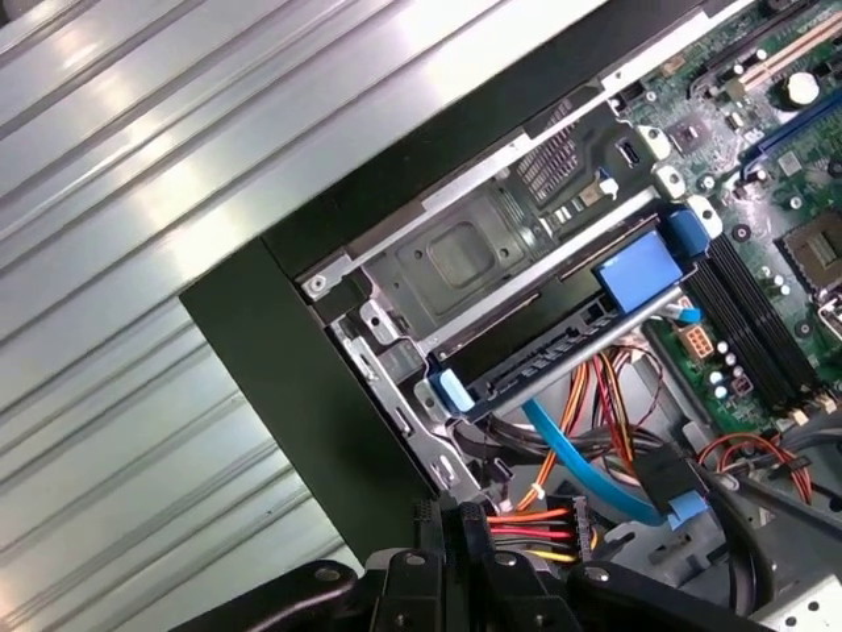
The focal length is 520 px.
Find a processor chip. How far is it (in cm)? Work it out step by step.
Location: (813, 244)
Opposite edges: (812, 220), (812, 290)
Apparent size = 290 - 220 = 70 px
Real size ≈ 4.5 cm
Depth = focal length · real size / apparent size = 520 · 4.5 / 70 = 33.4 cm
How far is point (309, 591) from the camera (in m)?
0.093
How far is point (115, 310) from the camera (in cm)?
35.0
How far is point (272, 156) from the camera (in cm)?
35.0
